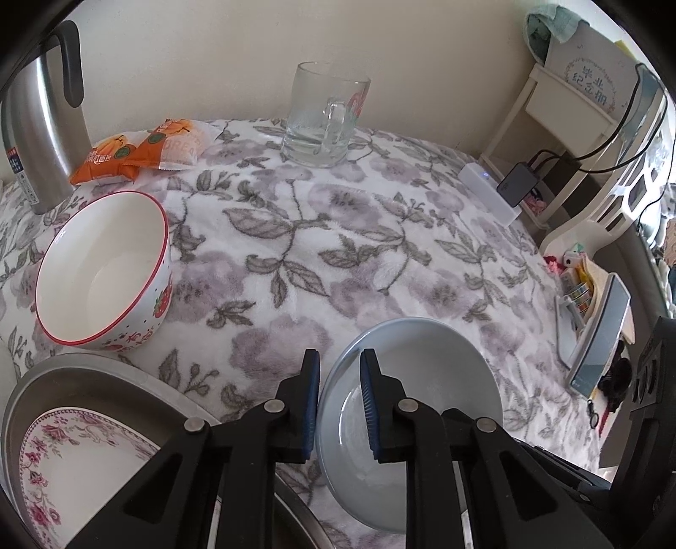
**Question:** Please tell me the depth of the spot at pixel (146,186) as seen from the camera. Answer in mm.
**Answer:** 205 mm

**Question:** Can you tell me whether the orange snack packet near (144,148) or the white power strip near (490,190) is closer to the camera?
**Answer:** the orange snack packet

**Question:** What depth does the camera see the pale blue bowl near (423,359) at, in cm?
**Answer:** 15 cm

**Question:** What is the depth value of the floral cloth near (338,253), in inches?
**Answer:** 8 in

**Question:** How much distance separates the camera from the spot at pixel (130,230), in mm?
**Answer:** 151 mm

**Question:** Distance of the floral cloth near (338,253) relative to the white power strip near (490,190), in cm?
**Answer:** 29 cm

